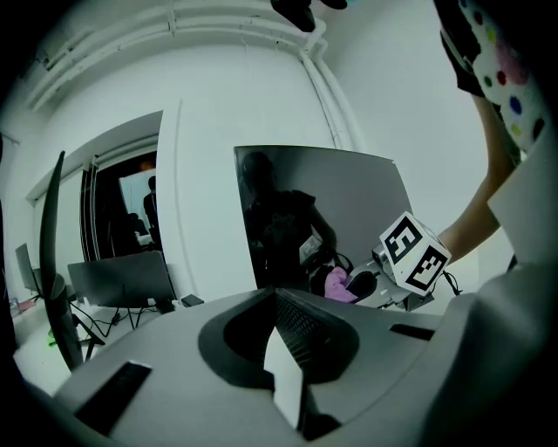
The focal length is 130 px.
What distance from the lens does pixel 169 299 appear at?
42.0 cm

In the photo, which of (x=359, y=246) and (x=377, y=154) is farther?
(x=377, y=154)

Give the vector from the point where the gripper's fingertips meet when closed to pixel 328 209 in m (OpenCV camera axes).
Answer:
(0.105, -0.086, 0.173)

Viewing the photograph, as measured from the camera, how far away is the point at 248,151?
0.259 meters

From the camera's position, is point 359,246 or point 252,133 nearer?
point 359,246

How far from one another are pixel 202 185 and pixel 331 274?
0.637m

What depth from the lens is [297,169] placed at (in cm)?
28.2

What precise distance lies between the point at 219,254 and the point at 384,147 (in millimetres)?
1337

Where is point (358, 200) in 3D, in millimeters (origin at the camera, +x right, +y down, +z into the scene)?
(215, -62, 315)

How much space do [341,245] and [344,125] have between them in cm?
116.1

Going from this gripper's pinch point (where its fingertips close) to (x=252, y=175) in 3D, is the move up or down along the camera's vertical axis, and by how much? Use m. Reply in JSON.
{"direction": "up", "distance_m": 0.151}

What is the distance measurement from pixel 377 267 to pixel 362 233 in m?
0.127

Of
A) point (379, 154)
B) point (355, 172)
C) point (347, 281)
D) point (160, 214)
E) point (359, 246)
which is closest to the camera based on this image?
point (347, 281)

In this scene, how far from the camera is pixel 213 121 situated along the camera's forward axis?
584 millimetres

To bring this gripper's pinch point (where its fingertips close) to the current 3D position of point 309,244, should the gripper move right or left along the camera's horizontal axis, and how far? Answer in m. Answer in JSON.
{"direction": "right", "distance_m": 0.053}

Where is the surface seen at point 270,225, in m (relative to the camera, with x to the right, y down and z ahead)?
(-0.013, 0.003, 0.243)

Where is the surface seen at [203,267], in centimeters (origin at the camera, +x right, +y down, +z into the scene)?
(-34.7, 20.5, 55.3)

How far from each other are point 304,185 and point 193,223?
53.1 centimetres

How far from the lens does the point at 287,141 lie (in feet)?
2.334

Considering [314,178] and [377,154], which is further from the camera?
[377,154]

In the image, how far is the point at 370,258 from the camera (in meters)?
0.215

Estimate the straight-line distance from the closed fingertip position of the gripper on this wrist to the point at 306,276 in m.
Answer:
0.146

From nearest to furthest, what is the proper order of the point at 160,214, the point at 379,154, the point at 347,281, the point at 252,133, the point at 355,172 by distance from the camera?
the point at 347,281 < the point at 355,172 < the point at 160,214 < the point at 252,133 < the point at 379,154

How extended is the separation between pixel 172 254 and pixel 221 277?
0.251m

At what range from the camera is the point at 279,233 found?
0.800ft

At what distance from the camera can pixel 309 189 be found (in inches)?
10.98

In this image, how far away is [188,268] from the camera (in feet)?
1.729
